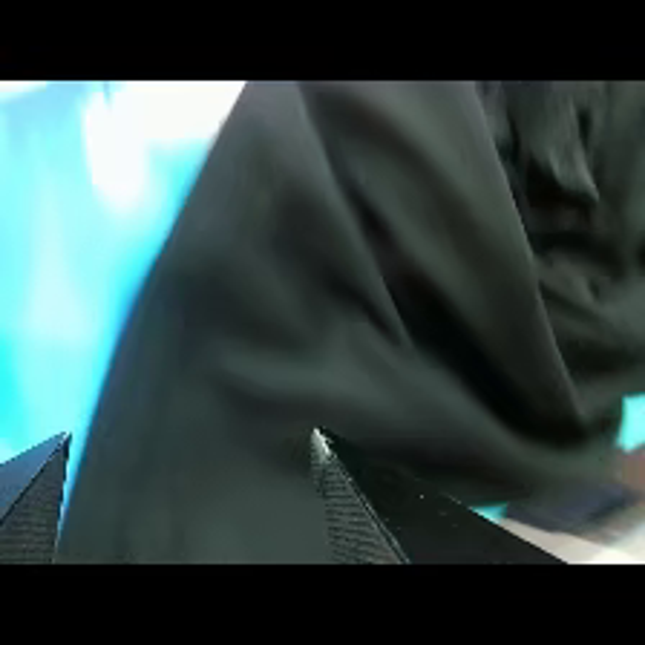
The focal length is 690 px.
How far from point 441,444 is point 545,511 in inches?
2.69

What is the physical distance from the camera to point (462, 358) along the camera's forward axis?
0.279 metres

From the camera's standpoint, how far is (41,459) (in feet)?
0.452

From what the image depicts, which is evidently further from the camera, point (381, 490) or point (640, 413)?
point (640, 413)

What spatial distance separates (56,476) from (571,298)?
0.233 meters

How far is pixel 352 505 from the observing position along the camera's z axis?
13.7 cm

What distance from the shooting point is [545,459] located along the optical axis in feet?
0.970

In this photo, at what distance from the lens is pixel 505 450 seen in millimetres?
286

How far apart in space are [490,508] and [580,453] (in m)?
0.049

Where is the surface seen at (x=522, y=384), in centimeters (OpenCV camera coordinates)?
(9.1, 2.1, 28.3)

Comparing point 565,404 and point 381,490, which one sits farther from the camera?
point 565,404

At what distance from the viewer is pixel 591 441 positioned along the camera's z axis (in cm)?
30.7

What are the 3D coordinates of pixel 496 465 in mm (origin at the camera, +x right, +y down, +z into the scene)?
(81, 54, 285)

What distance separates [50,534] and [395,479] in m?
0.073

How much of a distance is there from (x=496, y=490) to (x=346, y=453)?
166 mm

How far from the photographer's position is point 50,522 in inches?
5.65

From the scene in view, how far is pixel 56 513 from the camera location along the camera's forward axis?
148 millimetres

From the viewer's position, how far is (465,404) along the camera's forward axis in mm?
279

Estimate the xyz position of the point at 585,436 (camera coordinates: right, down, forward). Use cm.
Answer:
(12.6, 4.5, 30.4)

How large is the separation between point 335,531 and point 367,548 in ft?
0.064
